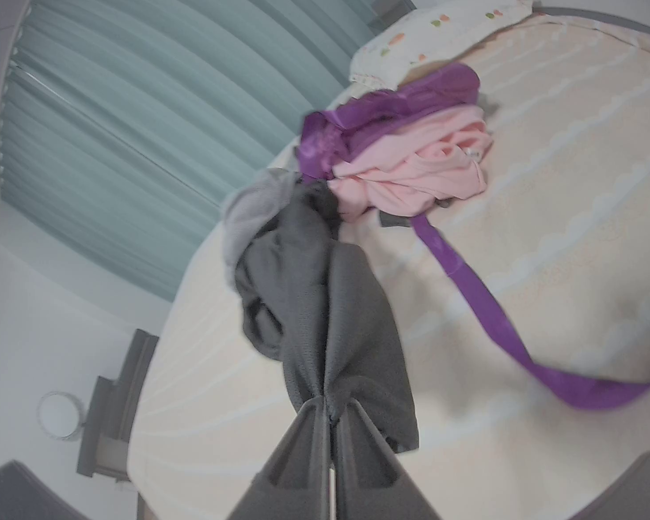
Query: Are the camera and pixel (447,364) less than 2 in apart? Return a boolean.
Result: False
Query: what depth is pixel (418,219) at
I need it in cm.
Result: Estimated at 22.2 cm.
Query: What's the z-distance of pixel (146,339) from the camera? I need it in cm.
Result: That's 205.8 cm.
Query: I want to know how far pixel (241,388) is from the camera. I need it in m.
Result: About 0.294 m.
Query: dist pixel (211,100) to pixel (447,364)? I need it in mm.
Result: Around 1637 mm, point to point.
